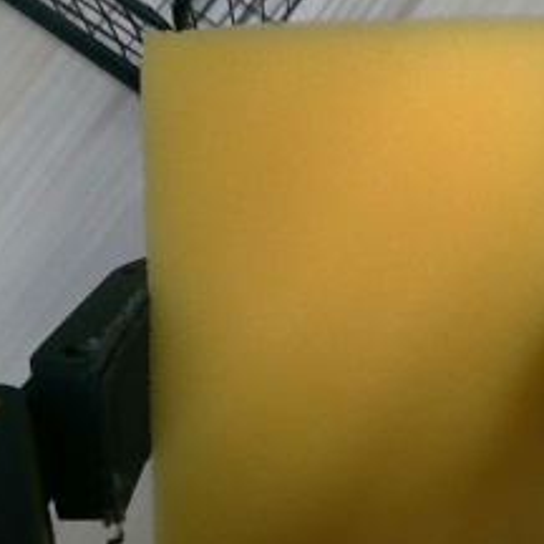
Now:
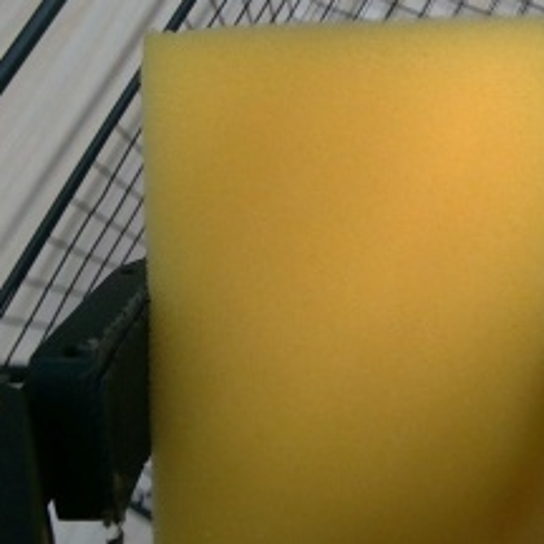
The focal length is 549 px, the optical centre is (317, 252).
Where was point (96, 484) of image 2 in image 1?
on the gripper
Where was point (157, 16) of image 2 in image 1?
out of view
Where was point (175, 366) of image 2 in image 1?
moved
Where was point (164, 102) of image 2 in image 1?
moved
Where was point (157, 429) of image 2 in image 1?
on the gripper
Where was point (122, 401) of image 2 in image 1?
on the gripper
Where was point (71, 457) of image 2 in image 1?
on the gripper
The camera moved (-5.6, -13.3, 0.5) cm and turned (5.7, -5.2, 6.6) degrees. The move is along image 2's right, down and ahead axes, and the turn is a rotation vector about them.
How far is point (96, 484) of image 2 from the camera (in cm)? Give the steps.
In image 1: it moves with the camera, so can't triangulate
Depth by eye ~ 6.8 cm
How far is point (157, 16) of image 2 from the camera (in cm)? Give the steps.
In image 1: out of view, so can't triangulate
Depth by eye ~ 24.8 cm
